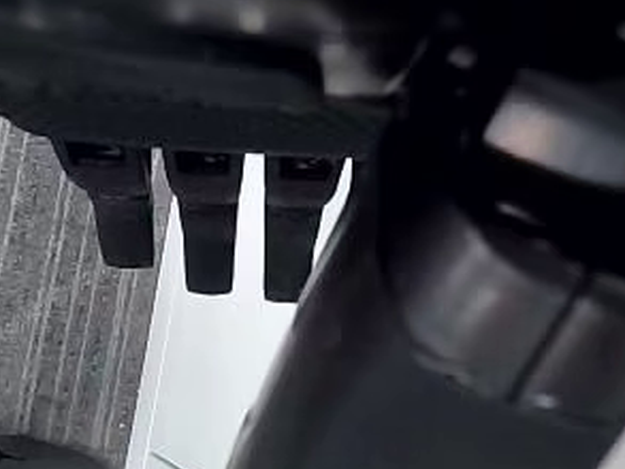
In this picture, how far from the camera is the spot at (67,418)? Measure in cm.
64.0

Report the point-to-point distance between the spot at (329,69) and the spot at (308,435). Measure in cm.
3.7

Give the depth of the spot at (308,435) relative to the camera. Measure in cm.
6.7

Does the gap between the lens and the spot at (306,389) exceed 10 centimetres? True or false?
false

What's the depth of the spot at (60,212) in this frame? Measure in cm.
67.9

